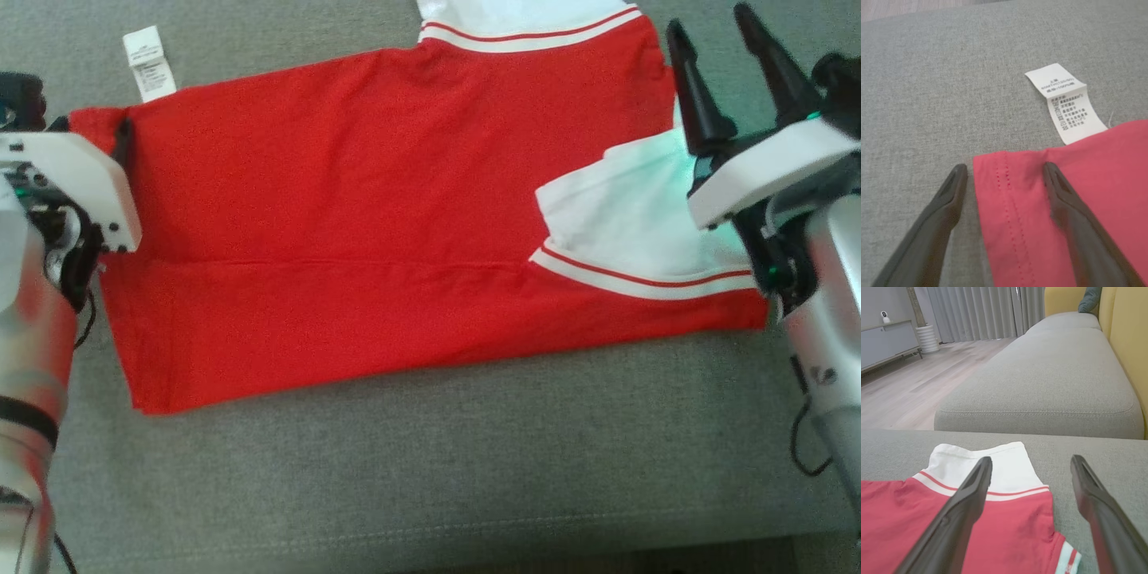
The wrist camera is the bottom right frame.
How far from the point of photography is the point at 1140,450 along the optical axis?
24.4 cm

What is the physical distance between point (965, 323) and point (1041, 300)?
1.33 metres

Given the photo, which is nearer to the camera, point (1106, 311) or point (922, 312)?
point (1106, 311)

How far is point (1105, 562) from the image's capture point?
58 mm

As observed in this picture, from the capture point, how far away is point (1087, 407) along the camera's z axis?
16.99 inches

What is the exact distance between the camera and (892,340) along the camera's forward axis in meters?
2.56

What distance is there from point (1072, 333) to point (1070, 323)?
46.0 cm

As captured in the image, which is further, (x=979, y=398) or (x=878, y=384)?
(x=878, y=384)

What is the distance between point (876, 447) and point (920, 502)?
0.21m

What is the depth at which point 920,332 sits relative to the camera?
122.61 inches

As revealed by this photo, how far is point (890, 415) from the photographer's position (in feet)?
4.81

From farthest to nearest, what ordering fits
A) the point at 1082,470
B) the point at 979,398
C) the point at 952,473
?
1. the point at 979,398
2. the point at 952,473
3. the point at 1082,470

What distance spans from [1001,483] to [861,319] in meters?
3.13

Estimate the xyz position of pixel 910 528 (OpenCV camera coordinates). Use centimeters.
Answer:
(-8.9, 9.3, 18.8)

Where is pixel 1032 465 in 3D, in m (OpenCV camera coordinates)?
(0.036, 0.045, 0.247)

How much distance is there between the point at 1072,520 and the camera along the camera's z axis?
0.548ft

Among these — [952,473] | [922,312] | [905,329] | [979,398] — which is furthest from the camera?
[922,312]

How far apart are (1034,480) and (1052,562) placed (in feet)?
0.29

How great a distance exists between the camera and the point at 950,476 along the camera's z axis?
0.824ft

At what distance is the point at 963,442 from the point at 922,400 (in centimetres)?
141.9

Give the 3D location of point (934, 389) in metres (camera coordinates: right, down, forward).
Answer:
(-0.581, -0.338, 1.770)

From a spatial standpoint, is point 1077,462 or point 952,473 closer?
point 1077,462

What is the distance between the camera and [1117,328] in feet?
2.97
